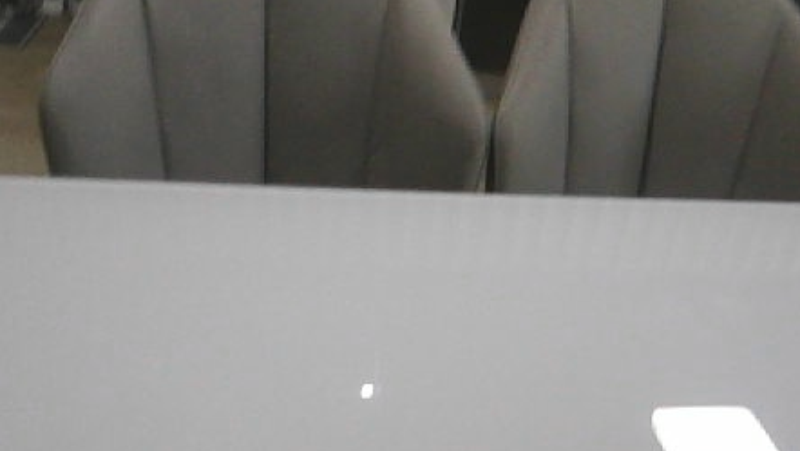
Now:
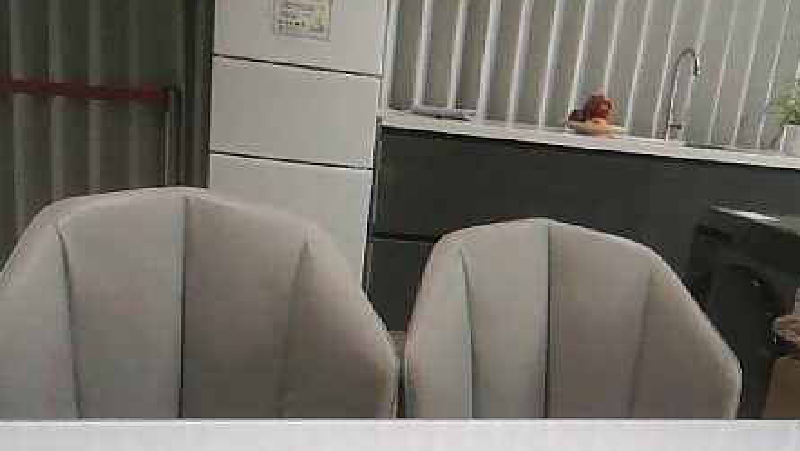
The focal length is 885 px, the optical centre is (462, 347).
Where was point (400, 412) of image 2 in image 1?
[489, 176]
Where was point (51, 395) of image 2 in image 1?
[136, 146]
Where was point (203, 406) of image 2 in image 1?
[289, 163]
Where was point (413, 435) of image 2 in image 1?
[497, 211]
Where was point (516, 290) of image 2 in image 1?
[623, 42]
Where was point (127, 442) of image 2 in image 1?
[214, 205]
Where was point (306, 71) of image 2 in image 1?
out of view
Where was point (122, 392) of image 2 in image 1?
[208, 142]
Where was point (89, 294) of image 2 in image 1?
[169, 36]
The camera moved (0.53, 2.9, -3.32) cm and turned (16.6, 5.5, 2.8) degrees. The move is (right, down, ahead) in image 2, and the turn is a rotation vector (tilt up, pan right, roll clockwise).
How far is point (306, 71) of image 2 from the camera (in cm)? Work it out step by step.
Match in image 1: out of view, so can't triangulate
Estimated depth: about 311.3 cm
